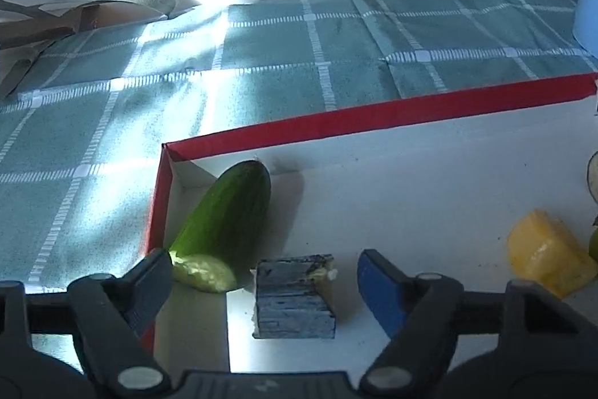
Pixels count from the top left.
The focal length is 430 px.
### To head to the red-rimmed white tray at (432, 180), should the cut cucumber at (216, 240) move down or up in the image?
up

### Would the cut cucumber at (216, 240) be too wide to fit between fingers spread 0.07m apart?
nope

### The cut cucumber at (216, 240) stays where it is. Does the red-rimmed white tray at (432, 180) need to be moved left or right to reach it?
left

